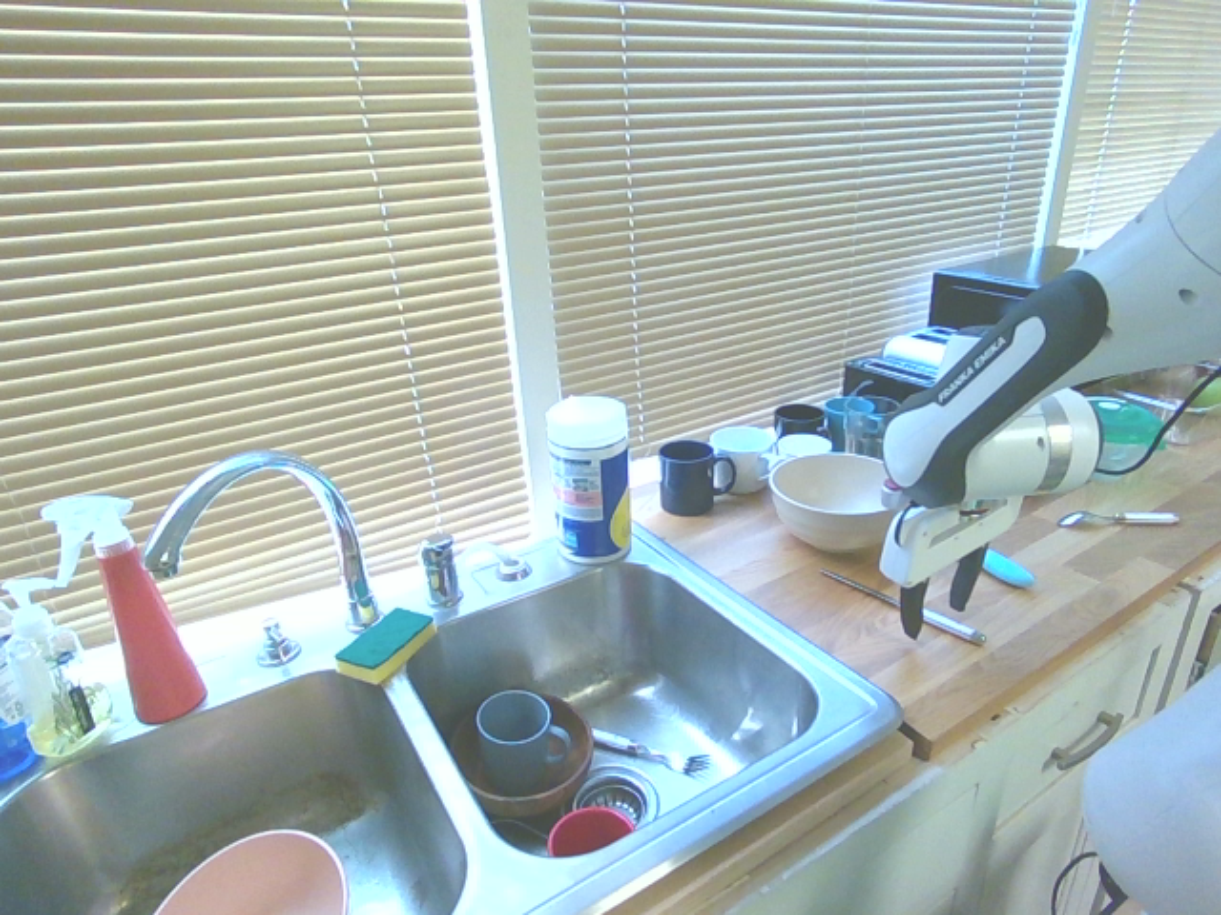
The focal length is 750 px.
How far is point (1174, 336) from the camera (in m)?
0.462
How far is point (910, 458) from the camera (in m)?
0.636
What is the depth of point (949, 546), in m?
0.788
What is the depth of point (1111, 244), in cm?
48.7
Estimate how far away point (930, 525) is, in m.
0.750
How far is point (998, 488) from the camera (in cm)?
63.6
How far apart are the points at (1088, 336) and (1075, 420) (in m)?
0.174
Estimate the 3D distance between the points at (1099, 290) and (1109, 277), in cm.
1.0
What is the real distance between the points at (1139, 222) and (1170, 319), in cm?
6.6
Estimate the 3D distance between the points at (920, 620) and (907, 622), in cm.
1.6
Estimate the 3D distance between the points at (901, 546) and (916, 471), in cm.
14.8
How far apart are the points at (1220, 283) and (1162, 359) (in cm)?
6.3
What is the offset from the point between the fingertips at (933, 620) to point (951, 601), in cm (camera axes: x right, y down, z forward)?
3.0, -1.8, 2.2
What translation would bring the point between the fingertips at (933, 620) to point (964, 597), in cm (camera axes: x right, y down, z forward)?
3.7, -2.6, 0.5
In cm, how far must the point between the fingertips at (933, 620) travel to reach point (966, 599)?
4.6
